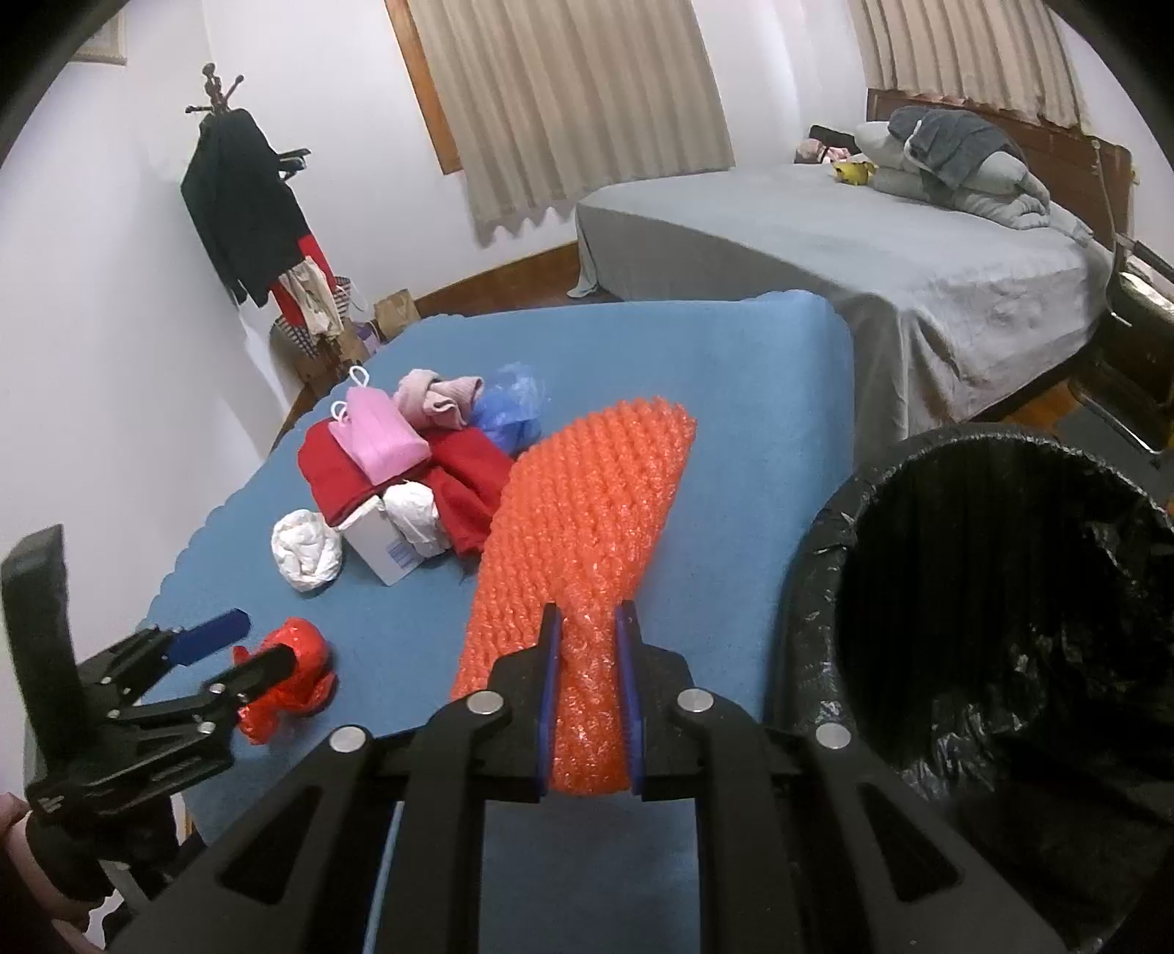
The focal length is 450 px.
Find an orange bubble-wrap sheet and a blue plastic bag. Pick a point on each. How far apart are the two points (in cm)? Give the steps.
Orange bubble-wrap sheet: pixel (588, 498), depth: about 14.9 cm
Blue plastic bag: pixel (511, 398), depth: about 27.1 cm
Offset across the image: about 7.8 cm
Depth offset = 27.1 - 14.9 = 12.2 cm
Distance = sqrt(offset across the image^2 + depth offset^2) = sqrt(7.8^2 + 12.2^2) = 14.5 cm
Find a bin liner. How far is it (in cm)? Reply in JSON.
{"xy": [919, 624], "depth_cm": 23.6}
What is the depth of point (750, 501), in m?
0.242
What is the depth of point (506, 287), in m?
2.342
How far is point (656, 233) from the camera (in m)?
1.193
